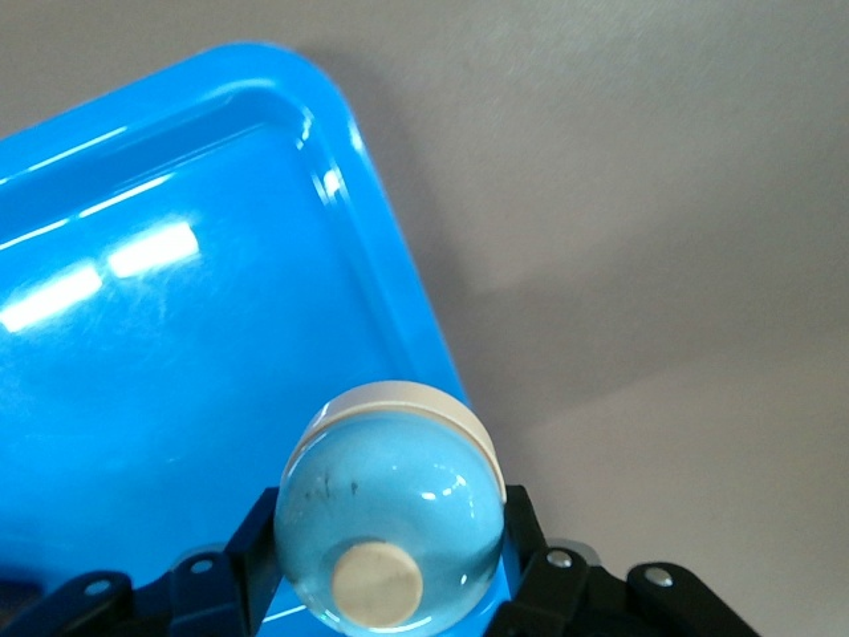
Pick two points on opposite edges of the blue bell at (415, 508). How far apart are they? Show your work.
True size ≈ 5.6 cm
Edge pixels: (276, 508), (504, 508)
Size in the image = 504 − 276 = 228 px
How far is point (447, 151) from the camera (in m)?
0.21
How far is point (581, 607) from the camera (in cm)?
9.7
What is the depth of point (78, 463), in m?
0.24
